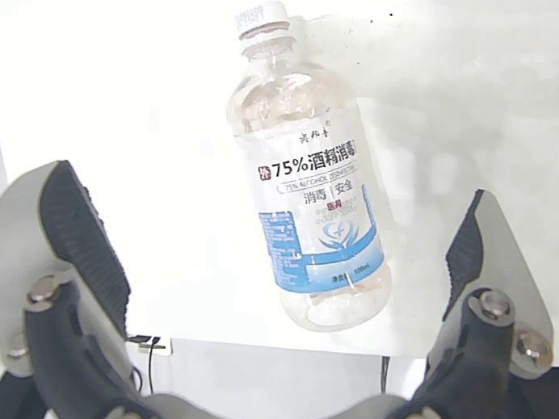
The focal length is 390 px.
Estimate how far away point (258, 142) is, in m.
0.191
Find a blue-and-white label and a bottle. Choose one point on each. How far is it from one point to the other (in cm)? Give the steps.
Blue-and-white label: pixel (310, 175), depth ≈ 18.9 cm
Bottle: pixel (296, 122), depth ≈ 18.5 cm
Difference across the image ≈ 2.6 cm
Depth difference = 18.9 - 18.5 = 0.4 cm
Straight-line distance = √(difference across the image² + depth difference²) = √(2.6² + 0.4²) = 2.6 cm
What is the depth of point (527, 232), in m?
0.235
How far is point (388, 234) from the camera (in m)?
0.254
